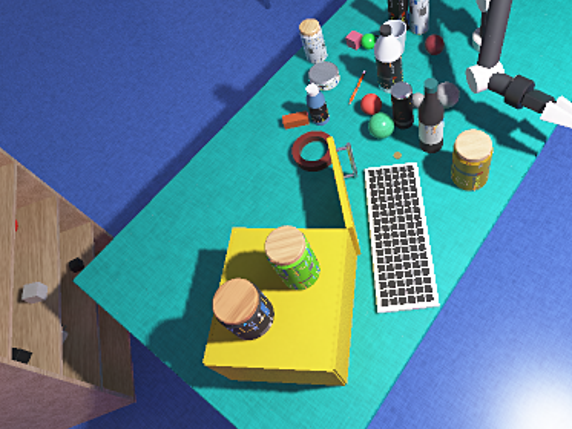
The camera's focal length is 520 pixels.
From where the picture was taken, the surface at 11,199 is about 1.51 m away.
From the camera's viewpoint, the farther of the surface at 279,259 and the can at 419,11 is the can at 419,11.
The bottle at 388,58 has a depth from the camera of 1.24 m.
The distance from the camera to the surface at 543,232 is 1.69 m.
